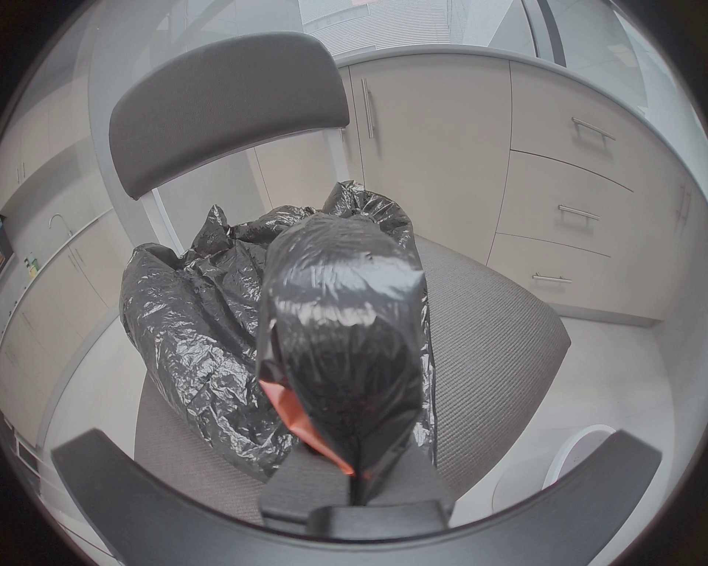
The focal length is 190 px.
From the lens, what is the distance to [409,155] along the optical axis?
0.416 m

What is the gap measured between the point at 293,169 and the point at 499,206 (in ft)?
2.015

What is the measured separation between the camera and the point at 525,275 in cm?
48.0

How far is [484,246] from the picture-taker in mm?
490

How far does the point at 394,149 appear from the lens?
42.0 cm

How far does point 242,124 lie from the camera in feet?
0.654

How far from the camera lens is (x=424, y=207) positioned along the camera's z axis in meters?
0.492

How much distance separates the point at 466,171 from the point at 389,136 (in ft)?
0.696

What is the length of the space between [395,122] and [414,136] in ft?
0.195

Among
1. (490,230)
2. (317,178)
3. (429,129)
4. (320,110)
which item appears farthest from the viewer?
(317,178)

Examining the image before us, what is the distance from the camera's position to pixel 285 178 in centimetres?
57.0

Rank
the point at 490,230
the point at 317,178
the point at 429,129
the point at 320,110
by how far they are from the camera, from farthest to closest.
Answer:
1. the point at 317,178
2. the point at 490,230
3. the point at 429,129
4. the point at 320,110

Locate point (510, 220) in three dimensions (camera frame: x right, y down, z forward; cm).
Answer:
(42.4, -17.3, 41.3)

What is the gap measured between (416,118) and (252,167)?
0.553 metres

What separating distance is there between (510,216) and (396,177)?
1.080 ft

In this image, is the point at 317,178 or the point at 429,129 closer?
the point at 429,129

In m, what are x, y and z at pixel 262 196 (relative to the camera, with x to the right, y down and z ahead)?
(-0.347, -0.332, 0.641)

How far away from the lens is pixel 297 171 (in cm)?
54.1

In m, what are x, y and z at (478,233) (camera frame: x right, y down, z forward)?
(0.354, -0.146, 0.474)

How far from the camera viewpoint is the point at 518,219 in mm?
399

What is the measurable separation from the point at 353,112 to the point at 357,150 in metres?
0.101

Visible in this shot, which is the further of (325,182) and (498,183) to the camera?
(325,182)

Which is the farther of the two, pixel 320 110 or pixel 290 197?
pixel 290 197
